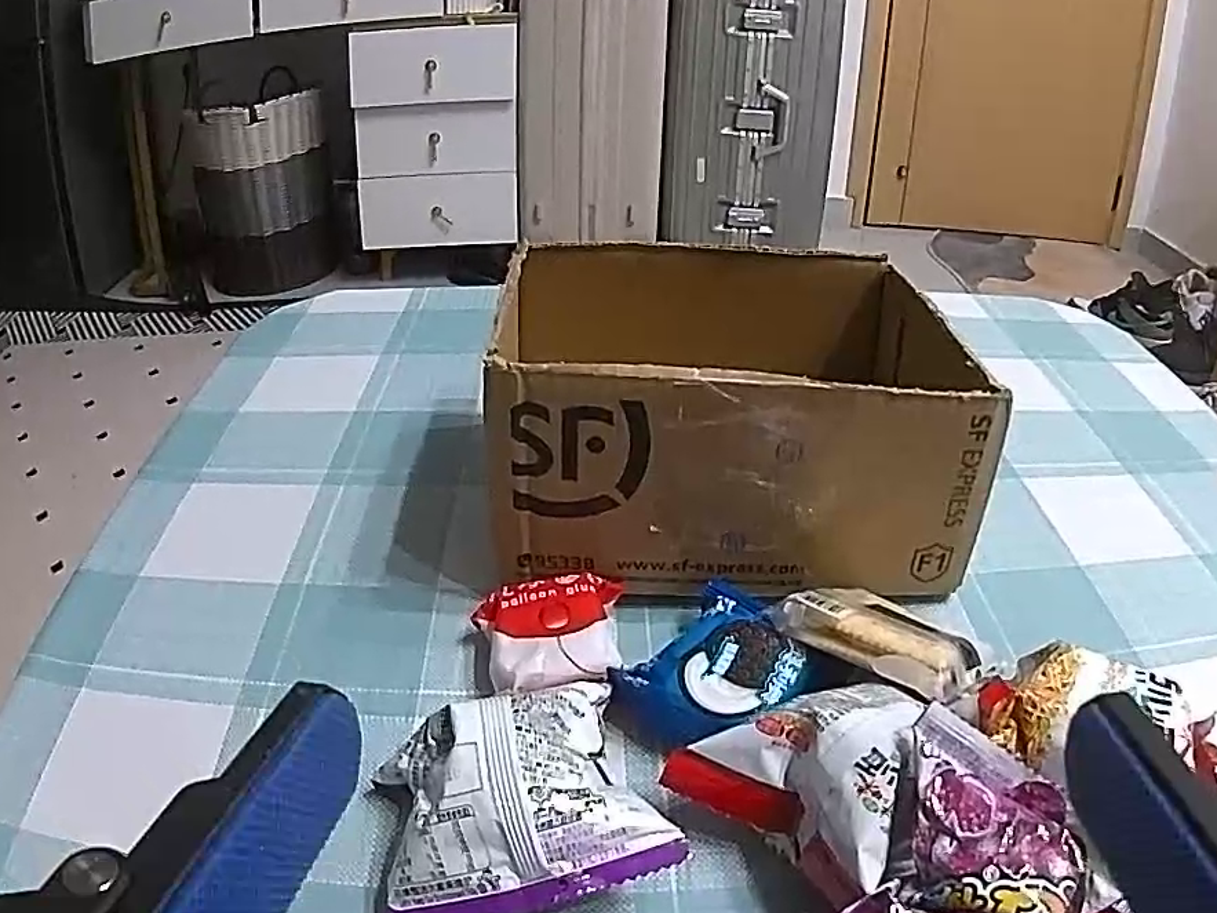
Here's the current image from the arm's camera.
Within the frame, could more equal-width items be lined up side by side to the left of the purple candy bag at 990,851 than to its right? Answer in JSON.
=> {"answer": "yes"}
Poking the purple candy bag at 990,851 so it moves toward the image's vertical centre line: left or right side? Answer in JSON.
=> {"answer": "right"}
